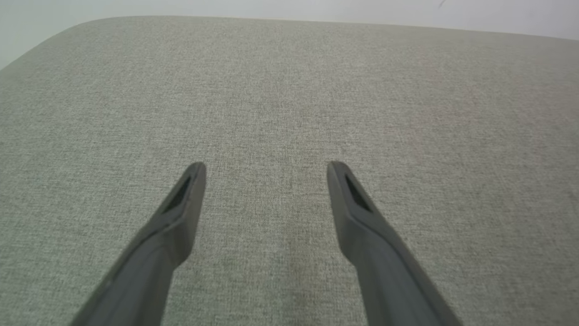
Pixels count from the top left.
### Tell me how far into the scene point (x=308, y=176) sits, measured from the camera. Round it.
7 inches

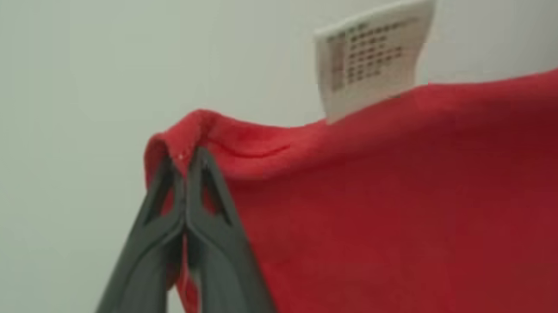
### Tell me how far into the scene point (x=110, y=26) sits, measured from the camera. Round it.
12 inches

